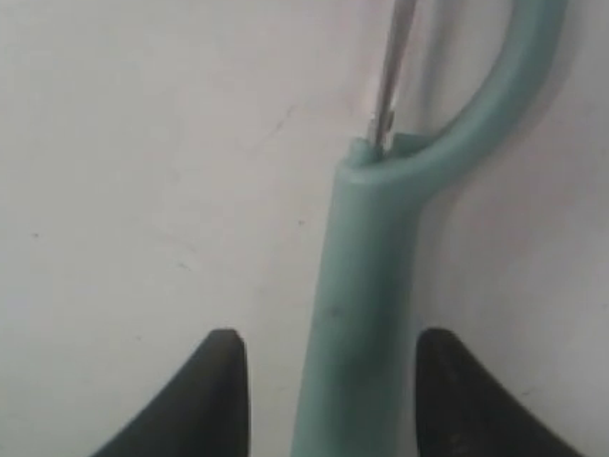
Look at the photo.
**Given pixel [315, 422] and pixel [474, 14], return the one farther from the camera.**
Pixel [315, 422]

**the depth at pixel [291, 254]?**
Around 14.8 cm

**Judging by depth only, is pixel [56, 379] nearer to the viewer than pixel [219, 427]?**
No

